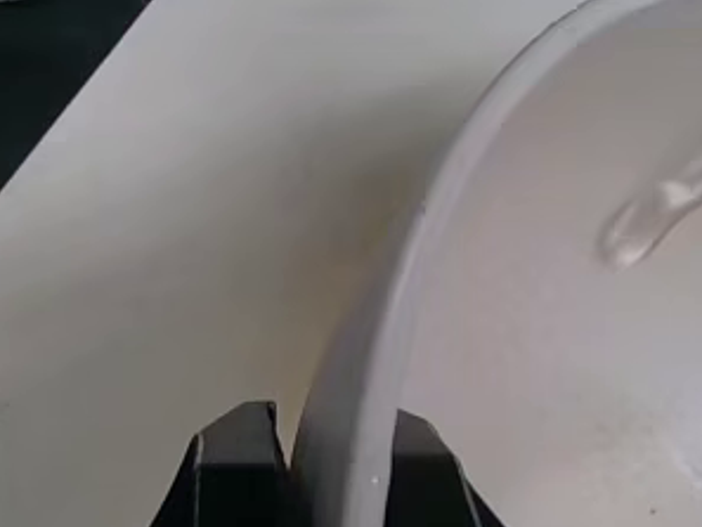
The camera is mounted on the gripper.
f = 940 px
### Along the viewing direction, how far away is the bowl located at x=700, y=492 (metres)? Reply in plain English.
Close to 0.144 meters.

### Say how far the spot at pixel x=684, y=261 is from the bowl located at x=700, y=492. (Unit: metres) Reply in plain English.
Somewhere around 0.036 meters.

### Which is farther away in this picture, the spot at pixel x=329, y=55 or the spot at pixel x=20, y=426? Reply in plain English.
My answer is the spot at pixel x=329, y=55.

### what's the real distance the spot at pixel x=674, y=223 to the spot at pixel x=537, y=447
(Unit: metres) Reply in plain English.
My estimate is 0.036 meters.

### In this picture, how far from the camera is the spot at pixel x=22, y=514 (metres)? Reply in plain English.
Estimated at 0.230 meters.

